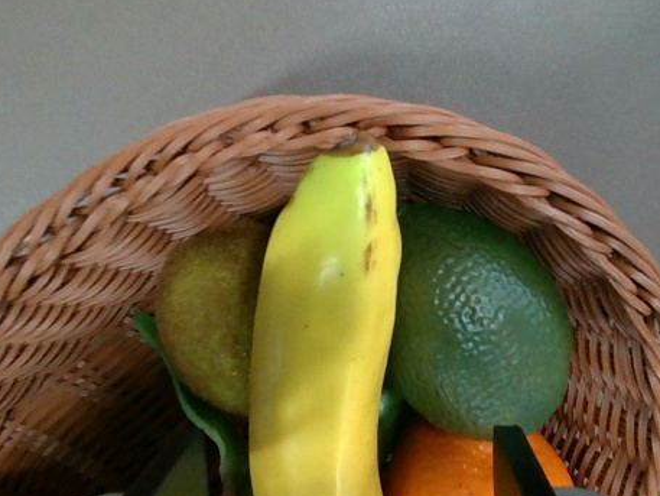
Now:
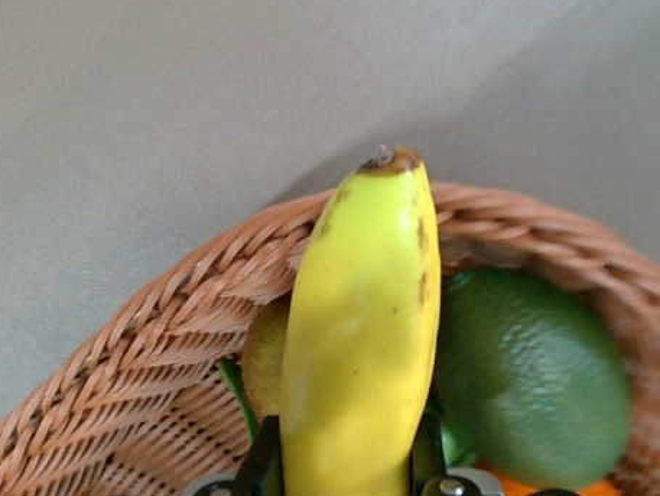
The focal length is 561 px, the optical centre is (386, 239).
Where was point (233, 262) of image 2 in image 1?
[138, 179]
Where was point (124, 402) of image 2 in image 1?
[22, 347]
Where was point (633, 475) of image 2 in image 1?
[572, 431]
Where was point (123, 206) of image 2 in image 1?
[32, 136]
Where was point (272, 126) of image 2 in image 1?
[199, 53]
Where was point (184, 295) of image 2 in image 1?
[82, 216]
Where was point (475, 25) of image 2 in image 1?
out of view
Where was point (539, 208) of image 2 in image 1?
[476, 130]
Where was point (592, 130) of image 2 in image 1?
[540, 72]
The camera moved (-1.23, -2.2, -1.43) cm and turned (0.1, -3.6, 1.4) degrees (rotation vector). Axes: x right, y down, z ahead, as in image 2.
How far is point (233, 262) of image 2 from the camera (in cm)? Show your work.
Same point in image 1: (138, 179)
Lens distortion: small
With the camera's turn undone = (138, 179) rotated by (-0.1, 3.6, -1.4) degrees = (178, 187)
Disparity in y = 187 - 262 = -75 px
Pixels from centre = 187 - 239 = -52 px
Depth = (focal length * move down - pixels from centre * move ahead) / disparity = (561 * (-2.2) - (-52) * (-1.43)) / (-75) = (-1234.2 - 74.36) / (-75) = -1308.56 / (-75) = 17.4 cm
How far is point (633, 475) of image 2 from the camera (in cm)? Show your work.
Same point in image 1: (572, 431)
Lens distortion: small
With the camera's turn undone = (572, 431) rotated by (-0.1, 3.6, -1.4) degrees = (617, 431)
Disparity in y = 431 - 475 = -44 px
Pixels from centre = 431 - 239 = 192 px
Depth = (focal length * move down - pixels from centre * move ahead) / disparity = (561 * (-2.2) - 192 * (-1.43)) / (-44) = (-1234.2 - (-274.56)) / (-44) = -959.64 / (-44) = 21.8 cm
